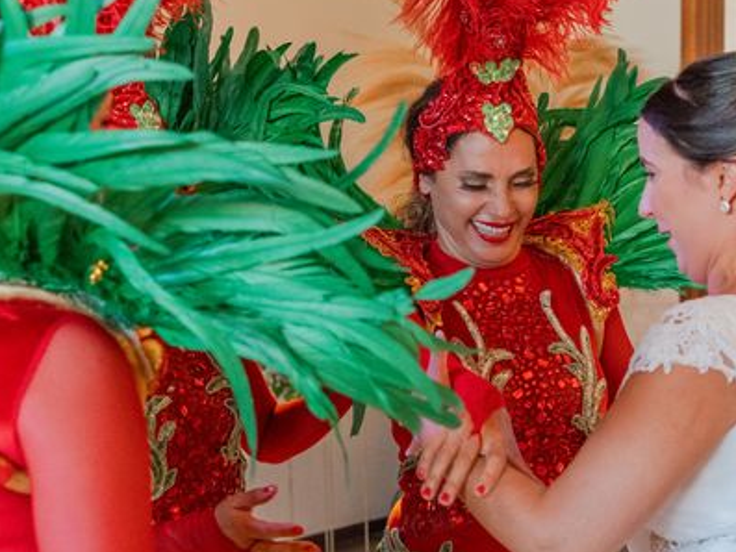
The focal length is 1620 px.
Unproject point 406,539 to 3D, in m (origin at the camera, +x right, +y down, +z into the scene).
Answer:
(0.06, 0.41, 2.49)

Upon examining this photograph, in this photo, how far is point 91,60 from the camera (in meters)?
1.35

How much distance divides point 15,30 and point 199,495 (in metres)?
1.04

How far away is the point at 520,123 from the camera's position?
8.58 feet

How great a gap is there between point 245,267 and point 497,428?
65 cm

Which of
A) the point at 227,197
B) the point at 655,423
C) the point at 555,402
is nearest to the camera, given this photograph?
the point at 227,197

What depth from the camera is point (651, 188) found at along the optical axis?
6.78ft

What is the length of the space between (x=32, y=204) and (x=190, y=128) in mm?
1057

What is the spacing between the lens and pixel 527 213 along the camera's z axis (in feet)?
8.56

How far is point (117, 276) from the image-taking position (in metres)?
1.47

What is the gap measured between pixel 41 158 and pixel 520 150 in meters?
1.34

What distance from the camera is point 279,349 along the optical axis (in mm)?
1447

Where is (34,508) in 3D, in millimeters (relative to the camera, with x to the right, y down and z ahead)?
(-280, 196, 1373)

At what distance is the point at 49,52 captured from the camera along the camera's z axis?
4.44ft

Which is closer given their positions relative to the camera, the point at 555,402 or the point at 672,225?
the point at 672,225

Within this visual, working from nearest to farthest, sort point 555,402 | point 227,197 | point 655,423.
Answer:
1. point 227,197
2. point 655,423
3. point 555,402

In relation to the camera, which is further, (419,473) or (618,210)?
(618,210)

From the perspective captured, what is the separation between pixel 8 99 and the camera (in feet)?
4.45

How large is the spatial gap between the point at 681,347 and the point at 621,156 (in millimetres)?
1018

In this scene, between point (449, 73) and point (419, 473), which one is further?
point (449, 73)

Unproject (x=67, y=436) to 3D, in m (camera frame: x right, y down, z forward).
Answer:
(-0.25, 0.13, 1.36)

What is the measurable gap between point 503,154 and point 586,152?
0.32 meters

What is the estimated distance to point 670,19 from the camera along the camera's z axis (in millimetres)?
7786
